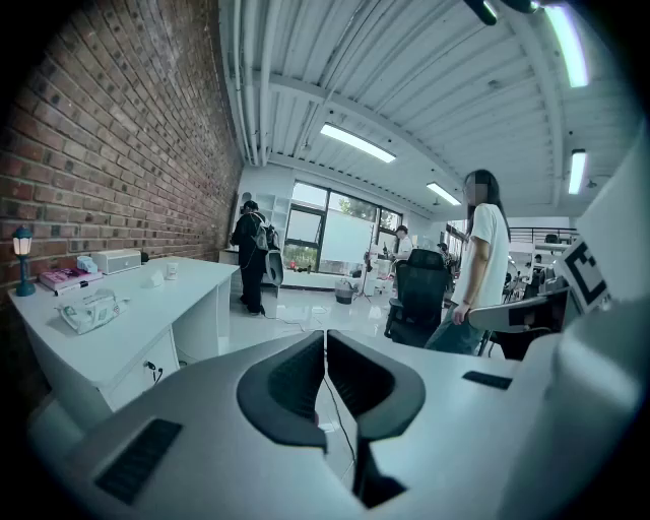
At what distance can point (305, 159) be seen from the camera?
9.892ft

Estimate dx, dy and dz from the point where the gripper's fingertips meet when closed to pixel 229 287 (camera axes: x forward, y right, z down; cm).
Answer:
(99.0, -75.7, 19.8)

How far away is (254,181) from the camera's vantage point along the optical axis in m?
2.79

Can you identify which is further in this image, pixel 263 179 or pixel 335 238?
pixel 335 238

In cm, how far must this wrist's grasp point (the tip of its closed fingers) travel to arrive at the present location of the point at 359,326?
210.1

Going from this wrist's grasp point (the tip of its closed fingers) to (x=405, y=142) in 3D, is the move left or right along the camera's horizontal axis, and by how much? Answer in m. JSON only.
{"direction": "right", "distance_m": 1.184}

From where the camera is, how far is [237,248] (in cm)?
265.4

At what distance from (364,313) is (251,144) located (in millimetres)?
3346

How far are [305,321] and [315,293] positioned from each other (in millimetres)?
1356

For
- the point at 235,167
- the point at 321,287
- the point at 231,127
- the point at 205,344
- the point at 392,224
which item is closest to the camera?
the point at 205,344

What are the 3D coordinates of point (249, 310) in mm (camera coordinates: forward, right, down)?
(1808, -950, 696)

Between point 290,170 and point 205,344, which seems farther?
point 290,170

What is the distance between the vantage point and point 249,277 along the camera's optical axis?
5.810 ft

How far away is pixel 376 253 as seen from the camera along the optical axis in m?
3.32

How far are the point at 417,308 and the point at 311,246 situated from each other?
274.4cm

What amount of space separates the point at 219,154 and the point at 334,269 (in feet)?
10.69

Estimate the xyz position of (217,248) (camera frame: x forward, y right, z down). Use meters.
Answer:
(2.197, -1.700, -0.133)

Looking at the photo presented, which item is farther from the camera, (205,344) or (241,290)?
(241,290)

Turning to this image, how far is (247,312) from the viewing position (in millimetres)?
1809

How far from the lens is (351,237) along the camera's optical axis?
3.95m

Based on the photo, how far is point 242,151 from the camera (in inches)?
89.96

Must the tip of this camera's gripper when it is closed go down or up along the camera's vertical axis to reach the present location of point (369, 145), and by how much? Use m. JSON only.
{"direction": "up", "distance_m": 1.573}

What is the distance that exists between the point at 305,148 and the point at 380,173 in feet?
5.93

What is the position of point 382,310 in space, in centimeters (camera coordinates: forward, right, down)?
(269.6, 112.0, 101.7)

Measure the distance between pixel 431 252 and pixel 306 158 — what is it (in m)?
3.03

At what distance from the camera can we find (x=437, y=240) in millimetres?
4317

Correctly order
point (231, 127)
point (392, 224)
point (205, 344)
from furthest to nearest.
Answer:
point (392, 224), point (231, 127), point (205, 344)
